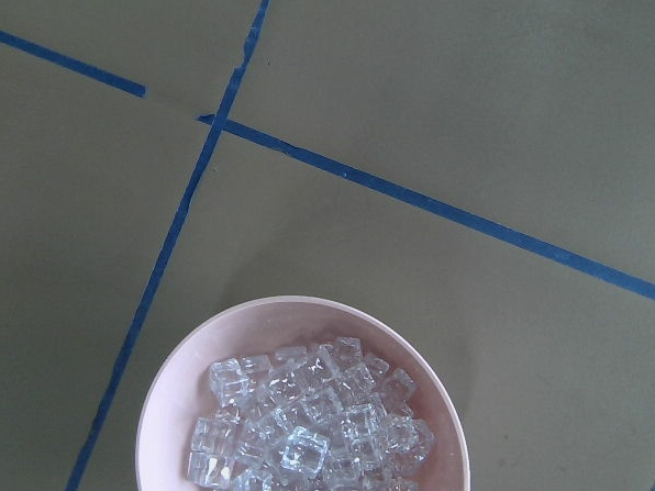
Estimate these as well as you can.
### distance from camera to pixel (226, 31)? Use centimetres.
41.5

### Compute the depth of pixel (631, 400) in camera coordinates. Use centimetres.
34.9

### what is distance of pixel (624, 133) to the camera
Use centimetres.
35.4

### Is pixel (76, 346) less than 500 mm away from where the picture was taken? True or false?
True.

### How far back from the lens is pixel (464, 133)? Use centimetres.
37.6

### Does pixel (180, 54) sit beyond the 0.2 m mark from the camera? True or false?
True.

